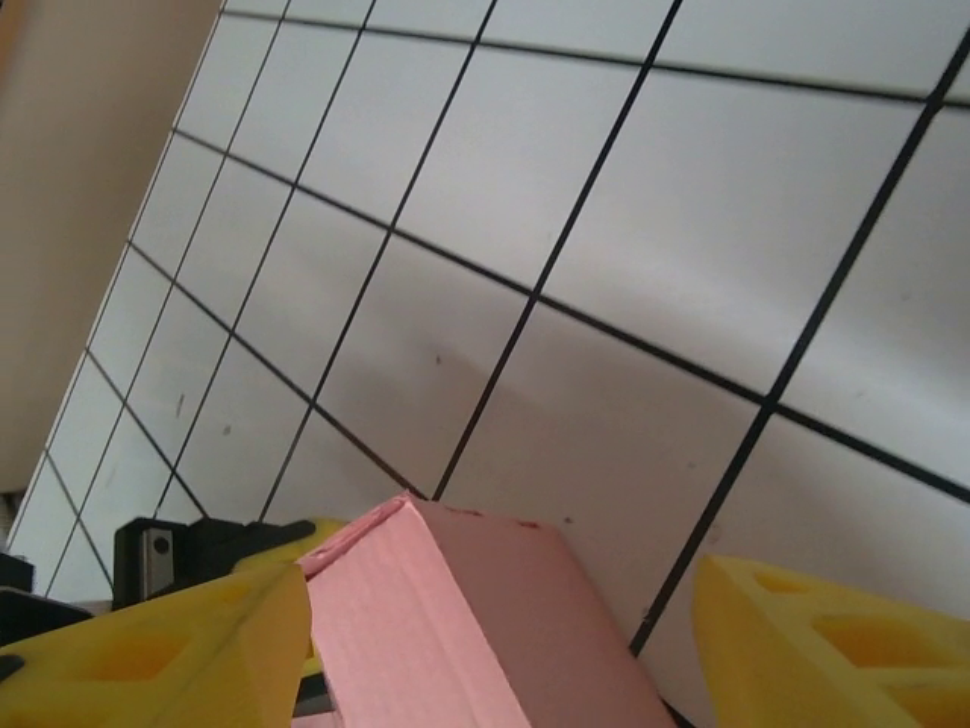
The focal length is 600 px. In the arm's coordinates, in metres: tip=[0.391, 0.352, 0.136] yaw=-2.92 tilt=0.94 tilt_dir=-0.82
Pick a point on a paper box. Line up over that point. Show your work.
Paper box: pixel (459, 618)
Spot straight below the gripper: (715, 570)
Gap right in the image ≈ -0.027 m
Gap up in the image ≈ -0.007 m
Image right, in the arm's axes = (cos(yaw), sin(yaw)) = (cos(-2.92), sin(-2.92)) = (-0.976, -0.220)
Image up, in the arm's axes = (-sin(yaw), cos(yaw)) = (0.220, -0.976)
Move = gap right × image right + gap up × image up = -0.027 × (-0.976, -0.220) + (-0.007) × (0.220, -0.976) = (0.025, 0.013) m
New position = tip + move = (0.391, 0.352) + (0.025, 0.013) = (0.416, 0.365) m
Length of the move = √(0.025² + 0.013²) = 0.028 m
Lined up before the move (within 0.02 m)? 0.028 ≥ 0.02, so no
